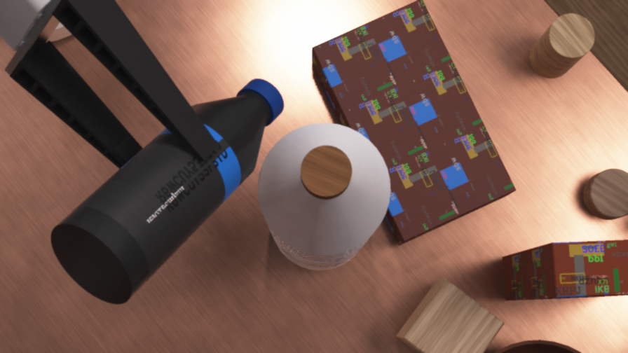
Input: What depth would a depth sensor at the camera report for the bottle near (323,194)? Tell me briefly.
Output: Measured from the camera, the bottle near (323,194) is 556 mm away.
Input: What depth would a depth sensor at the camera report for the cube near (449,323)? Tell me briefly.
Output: Measured from the camera, the cube near (449,323) is 794 mm away.
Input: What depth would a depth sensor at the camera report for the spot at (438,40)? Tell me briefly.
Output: Measured from the camera, the spot at (438,40) is 841 mm away.
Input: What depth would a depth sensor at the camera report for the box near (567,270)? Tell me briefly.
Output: Measured from the camera, the box near (567,270) is 682 mm away.
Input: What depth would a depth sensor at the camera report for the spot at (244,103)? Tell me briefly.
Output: Measured from the camera, the spot at (244,103) is 612 mm away.
